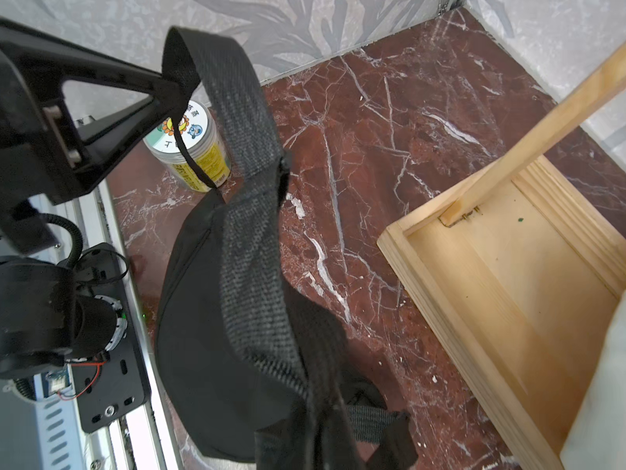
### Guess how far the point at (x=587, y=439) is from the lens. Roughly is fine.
Approximately 21cm.

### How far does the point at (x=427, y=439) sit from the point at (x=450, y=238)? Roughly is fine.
roughly 23cm

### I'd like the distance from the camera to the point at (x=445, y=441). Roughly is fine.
I'd estimate 29cm.

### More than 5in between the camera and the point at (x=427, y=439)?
Yes

